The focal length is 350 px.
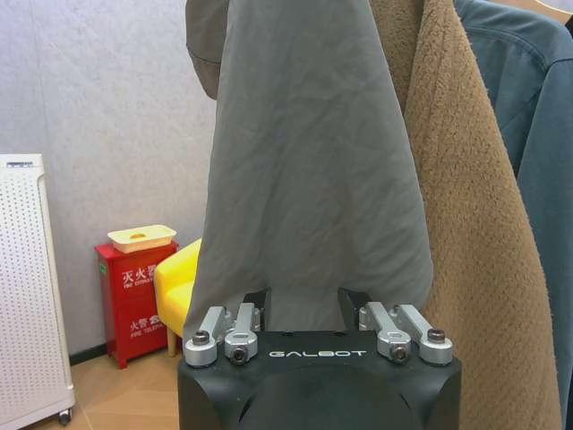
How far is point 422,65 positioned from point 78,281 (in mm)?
1853

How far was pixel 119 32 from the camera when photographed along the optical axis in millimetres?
1626

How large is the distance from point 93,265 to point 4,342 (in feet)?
1.809

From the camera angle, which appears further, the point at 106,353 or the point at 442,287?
the point at 106,353

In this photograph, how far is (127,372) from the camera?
165.1cm

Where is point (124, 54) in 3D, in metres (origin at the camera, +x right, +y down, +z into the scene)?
(-0.779, -0.788, 1.657)

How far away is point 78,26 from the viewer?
151.4 centimetres

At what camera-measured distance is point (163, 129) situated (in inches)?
72.30

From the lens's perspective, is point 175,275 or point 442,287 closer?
point 442,287

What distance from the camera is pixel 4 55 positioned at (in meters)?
1.366

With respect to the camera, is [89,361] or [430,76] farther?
[89,361]

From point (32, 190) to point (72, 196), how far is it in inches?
17.71

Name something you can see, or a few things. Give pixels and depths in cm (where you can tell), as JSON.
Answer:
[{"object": "grey jacket", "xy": [309, 152]}, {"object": "tan coat", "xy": [479, 225], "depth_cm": 21.0}]

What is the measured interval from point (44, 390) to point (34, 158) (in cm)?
84.9

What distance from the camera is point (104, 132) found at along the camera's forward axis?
5.409 feet

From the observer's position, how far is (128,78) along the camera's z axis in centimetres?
168.2

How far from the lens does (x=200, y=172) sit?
2.015 meters

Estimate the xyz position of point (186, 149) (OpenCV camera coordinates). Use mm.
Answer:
(-563, -391, 1940)
